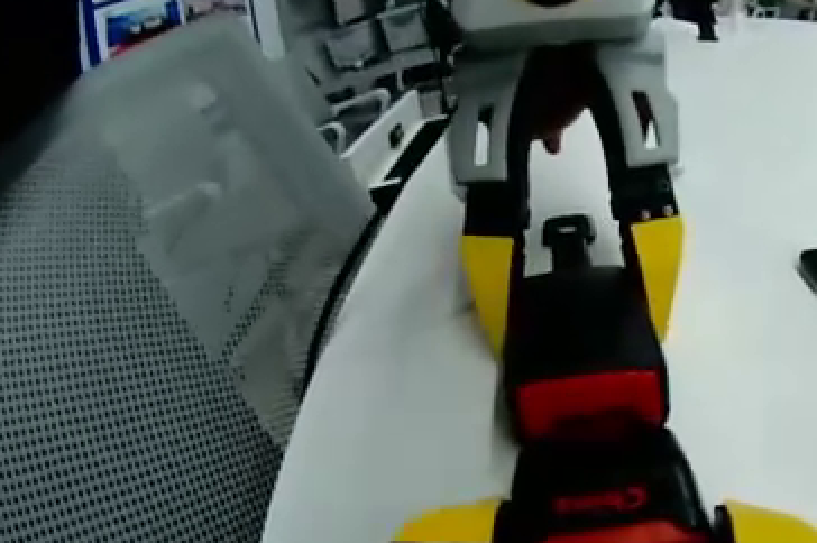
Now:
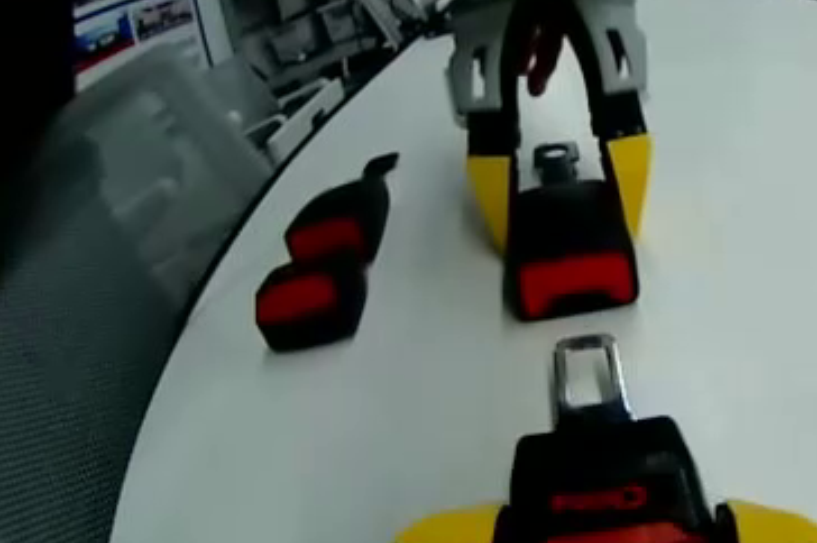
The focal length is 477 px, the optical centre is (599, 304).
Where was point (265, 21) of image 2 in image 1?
[322, 22]
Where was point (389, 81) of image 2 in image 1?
hidden
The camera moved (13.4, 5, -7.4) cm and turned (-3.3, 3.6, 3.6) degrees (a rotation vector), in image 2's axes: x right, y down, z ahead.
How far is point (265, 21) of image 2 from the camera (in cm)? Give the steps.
Match in image 1: (322, 22)
Lens distortion: too large to triangulate
Depth by eye ≈ 178.3 cm
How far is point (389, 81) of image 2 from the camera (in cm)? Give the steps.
Match in image 1: hidden, so can't triangulate
Depth by eye ≈ 58.3 cm
